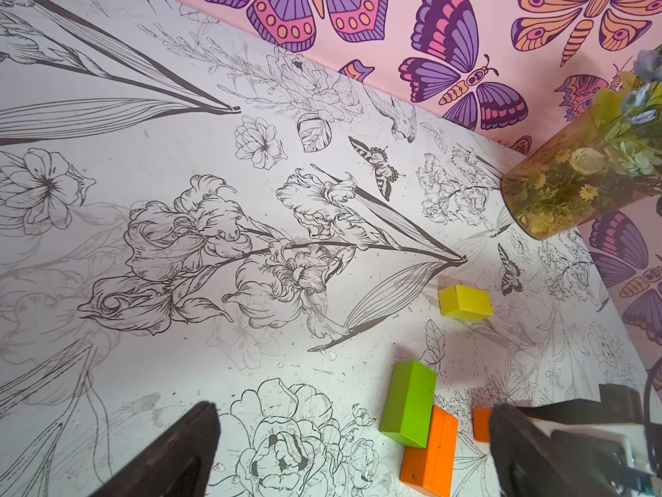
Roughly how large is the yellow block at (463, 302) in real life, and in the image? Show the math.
Actual size ≈ 6.6 cm
Opposite edges: (439, 298), (492, 307)
Size in pixels = √((492 - 439)² + (307 - 298)²) = 54 px
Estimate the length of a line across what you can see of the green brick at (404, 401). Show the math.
Actual size ≈ 4.0 cm
Opposite edges: (387, 399), (432, 406)
Size in pixels = √((432 - 387)² + (406 - 399)²) = 46 px
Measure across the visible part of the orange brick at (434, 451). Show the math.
Actual size ≈ 4.1 cm
Opposite edges: (406, 447), (454, 455)
Size in pixels = √((454 - 406)² + (455 - 447)²) = 49 px
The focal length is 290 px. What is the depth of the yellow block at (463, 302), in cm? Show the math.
Distance from the camera = focal length · actual size / size in pixels = 290 · 6.6 / 54 = 35.4 cm
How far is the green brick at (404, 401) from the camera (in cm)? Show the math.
Distance from the camera = focal length · actual size / size in pixels = 290 · 4.0 / 46 = 25.2 cm
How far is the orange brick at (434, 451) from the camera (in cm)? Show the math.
Distance from the camera = focal length · actual size / size in pixels = 290 · 4.1 / 49 = 24.3 cm
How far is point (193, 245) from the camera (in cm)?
23.7
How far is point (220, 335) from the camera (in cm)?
22.2
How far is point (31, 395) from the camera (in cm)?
16.2
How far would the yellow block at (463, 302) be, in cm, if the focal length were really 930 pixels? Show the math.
Distance from the camera = focal length · actual size / size in pixels = 930 · 6.6 / 54 = 113.7 cm
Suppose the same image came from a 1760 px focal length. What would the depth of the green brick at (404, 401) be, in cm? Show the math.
Distance from the camera = focal length · actual size / size in pixels = 1760 · 4.0 / 46 = 153.0 cm
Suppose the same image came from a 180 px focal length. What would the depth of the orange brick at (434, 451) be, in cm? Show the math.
Distance from the camera = focal length · actual size / size in pixels = 180 · 4.1 / 49 = 15.1 cm
